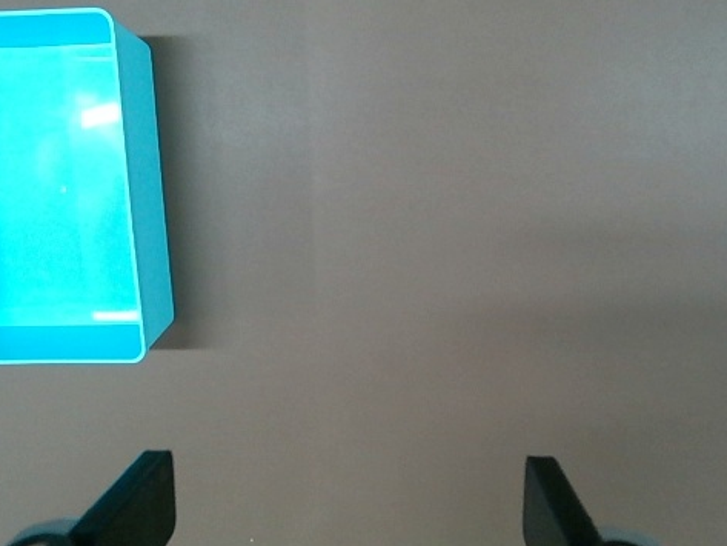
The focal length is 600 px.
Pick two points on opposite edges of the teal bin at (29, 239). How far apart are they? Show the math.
Real size ≈ 32.5 cm
Opposite edges: (27, 11), (33, 362)
Size in pixels = √((33 - 27)² + (362 - 11)²) = 351 px
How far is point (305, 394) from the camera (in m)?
0.67
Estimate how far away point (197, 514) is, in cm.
70.5
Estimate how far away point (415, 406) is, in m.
0.67
